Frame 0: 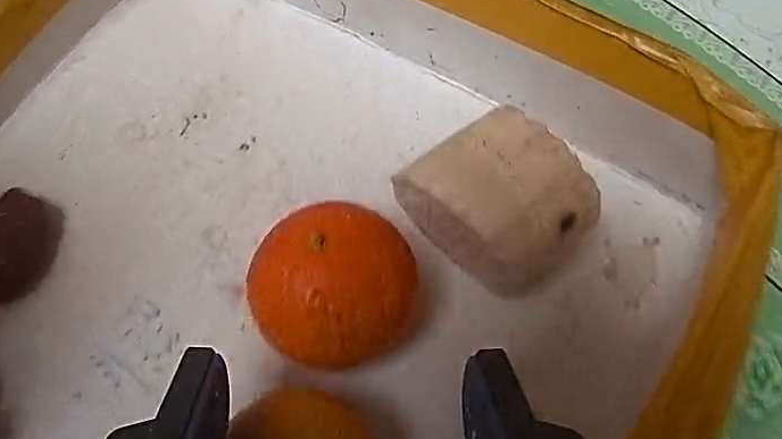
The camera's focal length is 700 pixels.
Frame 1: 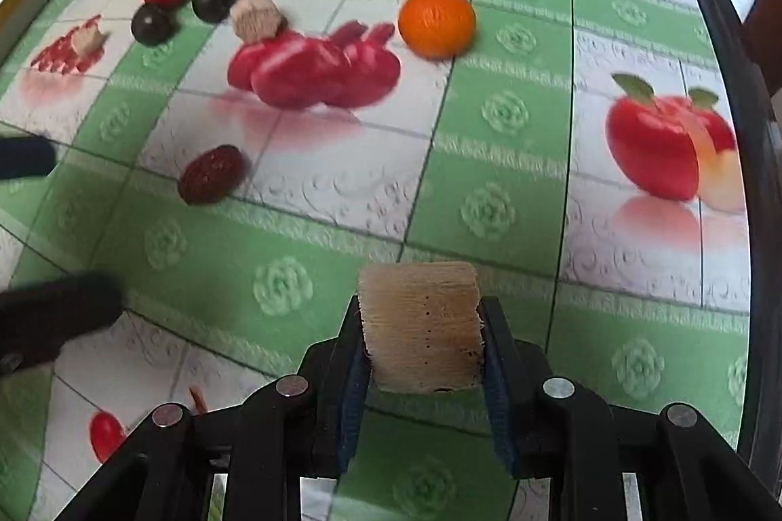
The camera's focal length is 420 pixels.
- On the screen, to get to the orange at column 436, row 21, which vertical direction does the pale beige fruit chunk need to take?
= up
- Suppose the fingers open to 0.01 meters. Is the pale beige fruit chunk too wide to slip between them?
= Yes.
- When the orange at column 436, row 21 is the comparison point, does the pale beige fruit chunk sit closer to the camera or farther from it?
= closer
